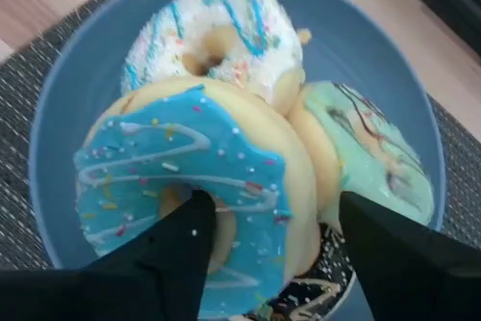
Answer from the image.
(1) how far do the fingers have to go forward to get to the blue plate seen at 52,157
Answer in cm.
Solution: 2.2 cm
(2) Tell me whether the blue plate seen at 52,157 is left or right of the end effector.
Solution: left
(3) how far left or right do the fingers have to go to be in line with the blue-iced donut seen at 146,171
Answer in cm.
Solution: left: 4.2 cm
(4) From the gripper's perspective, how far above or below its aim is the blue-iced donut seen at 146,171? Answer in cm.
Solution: up: 1.6 cm
